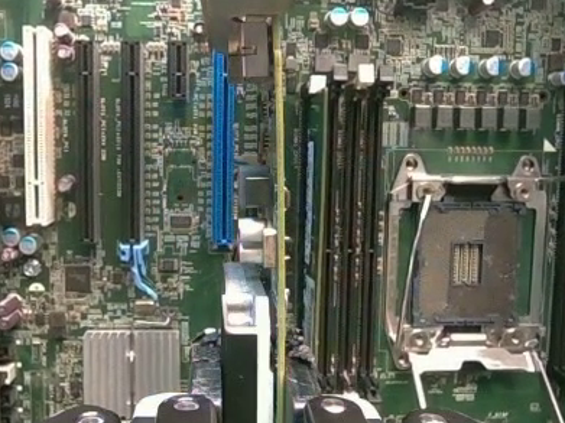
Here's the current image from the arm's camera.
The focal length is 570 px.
- the spot at pixel (311, 133) depth estimate: 0.25 m
- the spot at pixel (139, 188) depth estimate: 0.25 m
- camera-to-spot at pixel (406, 228) distance: 0.27 m
- the spot at pixel (496, 155) camera range: 0.28 m
